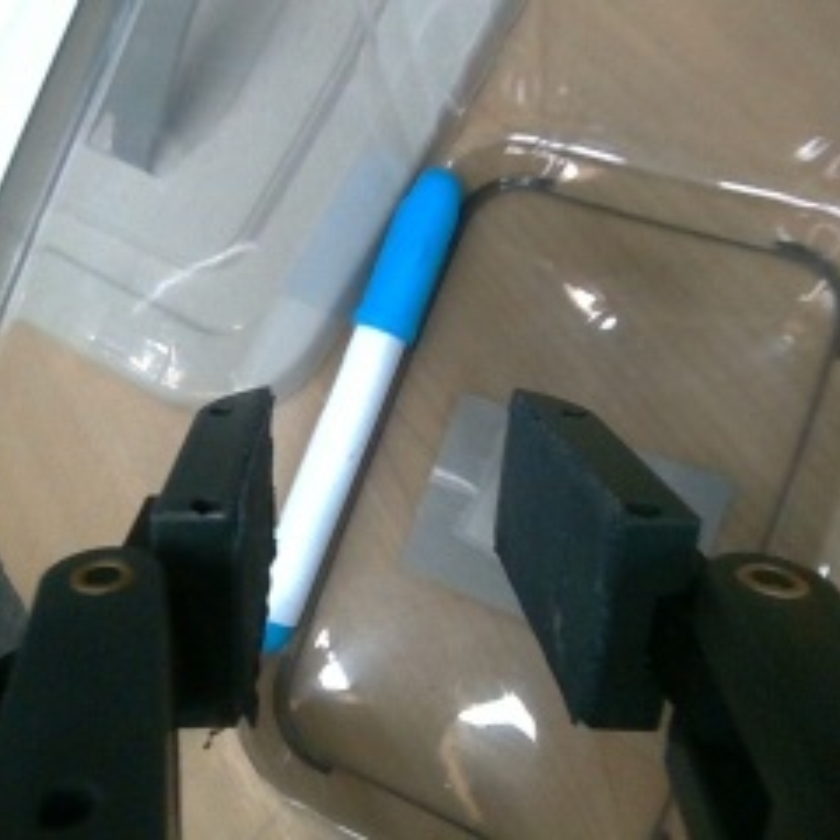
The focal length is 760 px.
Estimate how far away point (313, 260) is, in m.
0.219
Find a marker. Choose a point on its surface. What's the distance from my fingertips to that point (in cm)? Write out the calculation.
Where the fingertips would meet: pixel (373, 463), depth ≈ 11.2 cm
Marker: pixel (425, 218), depth ≈ 20.2 cm
Ahead = object depth - fingertip depth = 20.2 - 11.2 = 9.0 cm
Right of the fingertips ≈ 2.1 cm
Down from the fingertips ≈ -6.0 cm
Distance = sqrt(ahead^2 + right^2 + down^2) = sqrt(9.0^2 + 2.1^2 + (-6.0)^2) = 11.0 cm
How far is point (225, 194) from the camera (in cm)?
22.9
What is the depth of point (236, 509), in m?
0.074
